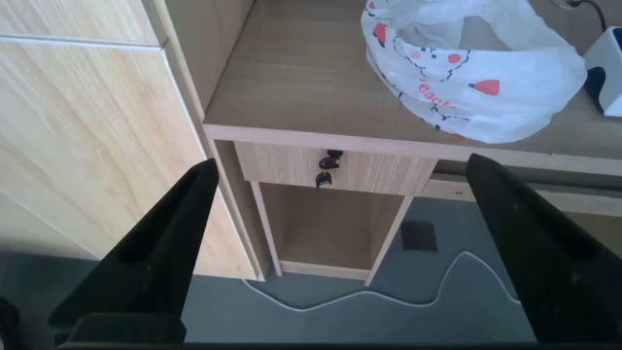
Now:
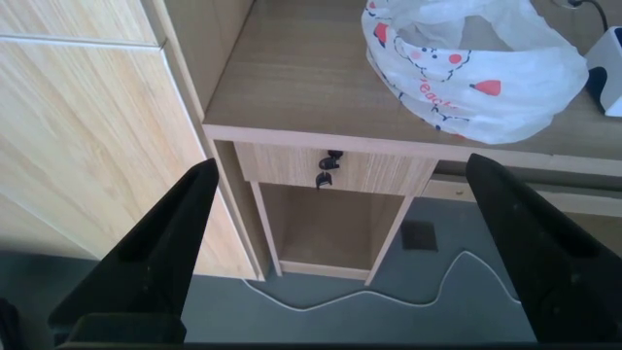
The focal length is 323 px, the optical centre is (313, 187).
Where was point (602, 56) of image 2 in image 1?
[600, 57]
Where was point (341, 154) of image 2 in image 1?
[341, 153]
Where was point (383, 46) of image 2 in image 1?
[382, 46]
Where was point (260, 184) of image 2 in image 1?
[261, 184]
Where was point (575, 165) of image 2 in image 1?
[574, 165]
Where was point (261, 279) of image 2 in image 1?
[261, 279]
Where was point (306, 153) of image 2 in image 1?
[306, 152]
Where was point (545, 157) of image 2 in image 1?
[544, 157]
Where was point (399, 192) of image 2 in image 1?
[399, 191]
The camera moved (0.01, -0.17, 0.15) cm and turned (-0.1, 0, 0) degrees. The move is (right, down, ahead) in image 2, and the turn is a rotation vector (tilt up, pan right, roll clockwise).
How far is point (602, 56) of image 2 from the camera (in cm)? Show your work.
Same point in image 1: (600, 57)
Lens distortion: small
Corrected for the turn = (600, 57) rotated by (0.1, 0, 0) degrees = (600, 56)
Parallax in x = 600 - 602 = -2 px, too small to triangulate
Depth ≈ 44.3 cm
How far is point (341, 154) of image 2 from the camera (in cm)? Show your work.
Same point in image 1: (341, 153)
Lens distortion: small
Corrected for the turn = (341, 153) rotated by (0.1, 0, 0) degrees = (341, 152)
Parallax in y = 152 - 154 = -2 px, too small to triangulate
Depth ≈ 45.3 cm
